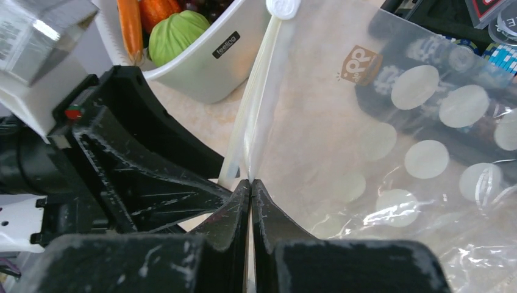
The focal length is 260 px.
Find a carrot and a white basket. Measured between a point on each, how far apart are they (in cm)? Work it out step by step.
Carrot: pixel (135, 39), depth: about 36.6 cm
White basket: pixel (205, 76), depth: about 38.9 cm
Offset across the image: about 10.5 cm
Depth offset = 38.9 - 36.6 = 2.3 cm
Distance = sqrt(offset across the image^2 + depth offset^2) = sqrt(10.5^2 + 2.3^2) = 10.7 cm
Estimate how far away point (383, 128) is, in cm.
32.9
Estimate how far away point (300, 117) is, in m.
0.39
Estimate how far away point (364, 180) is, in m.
0.33
